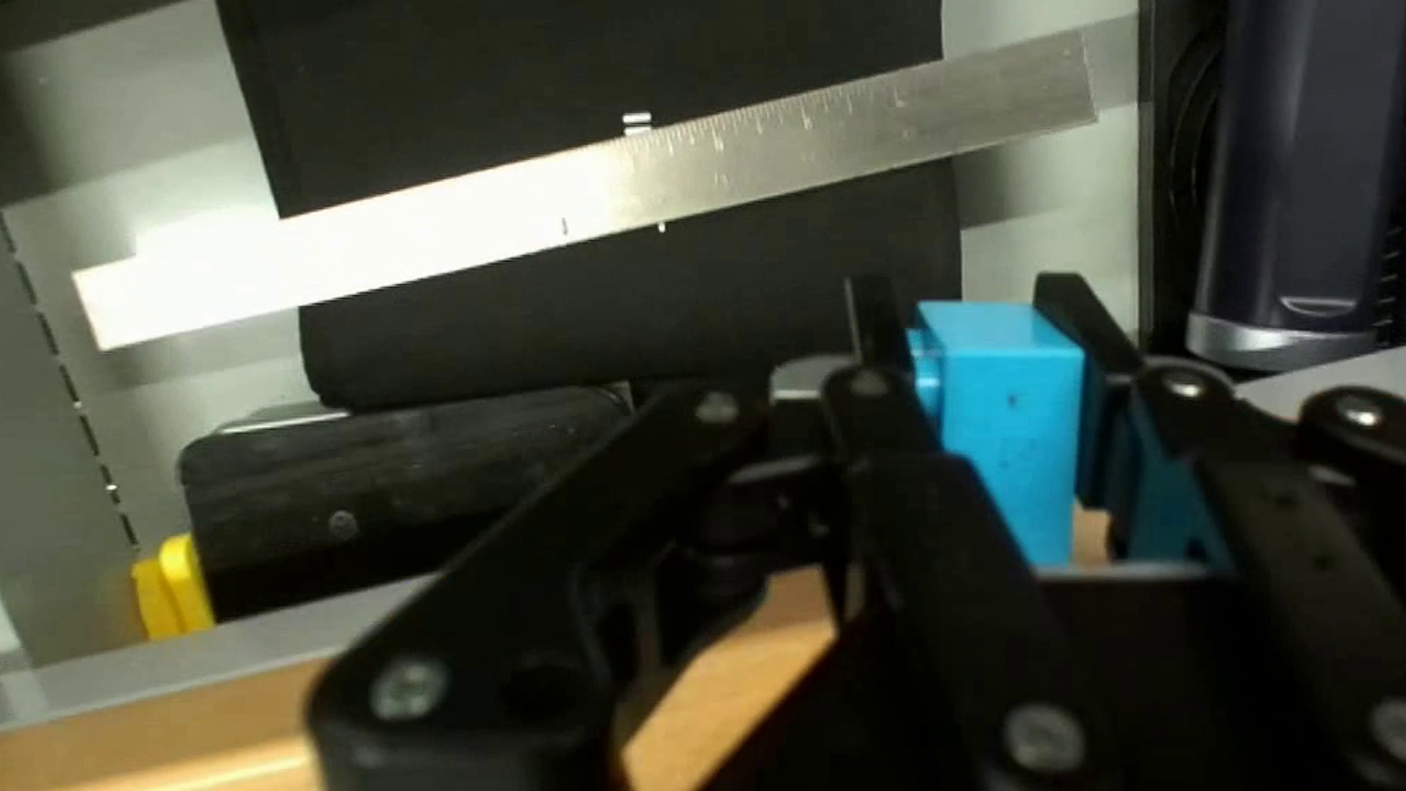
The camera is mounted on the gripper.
the metal ruler est. width (metres) ... 0.027
real length of the metal ruler (metres) ... 0.305
measured depth of the black case (metres) ... 0.293
